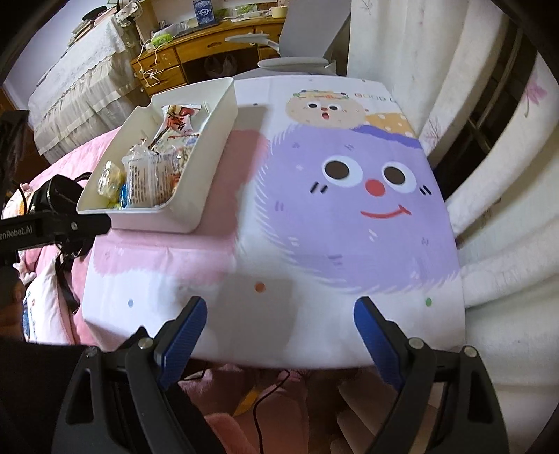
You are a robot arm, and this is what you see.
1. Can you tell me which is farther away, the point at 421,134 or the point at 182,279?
I'd go with the point at 421,134.
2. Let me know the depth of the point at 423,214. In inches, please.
10.9 inches.
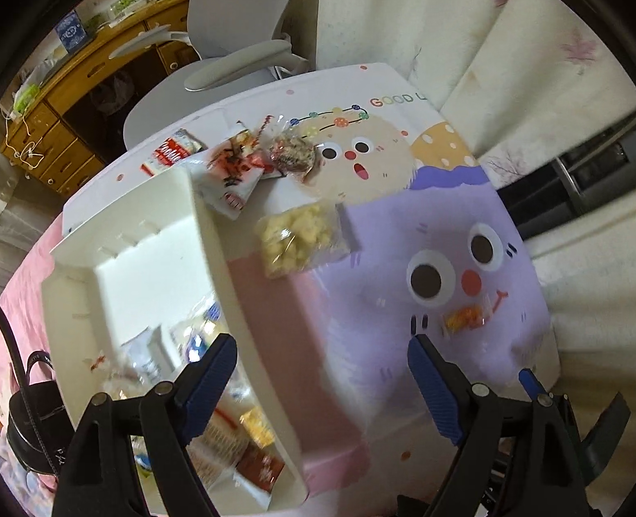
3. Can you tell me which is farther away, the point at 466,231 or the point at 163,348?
I'd go with the point at 466,231.
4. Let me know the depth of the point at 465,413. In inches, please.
2.3 inches.
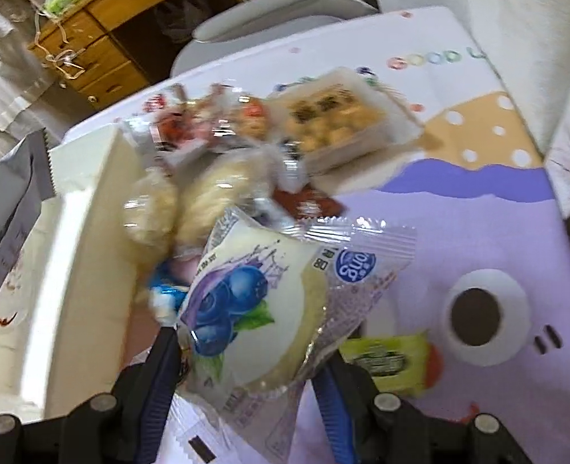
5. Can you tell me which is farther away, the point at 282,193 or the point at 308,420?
I'd go with the point at 282,193.
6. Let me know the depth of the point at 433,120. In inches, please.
11.2 inches.
